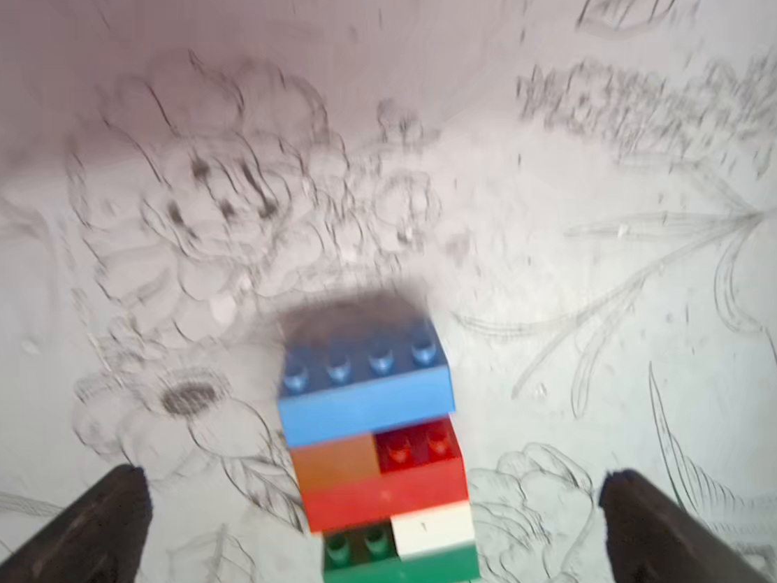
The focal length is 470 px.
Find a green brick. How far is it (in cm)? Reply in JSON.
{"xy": [365, 574], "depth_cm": 19.0}
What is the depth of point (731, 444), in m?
0.226
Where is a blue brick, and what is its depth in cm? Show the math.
Pixel: (369, 384)
Endpoints: (278, 400), (448, 367)
Span in pixels = √((448 - 278)² + (400 - 367)²) = 173 px
Real span ≈ 6.2 cm
Depth = focal length · real span / span in pixels = 470 · 6.2 / 173 = 16.8 cm
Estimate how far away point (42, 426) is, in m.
0.202
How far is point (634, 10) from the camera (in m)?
0.176
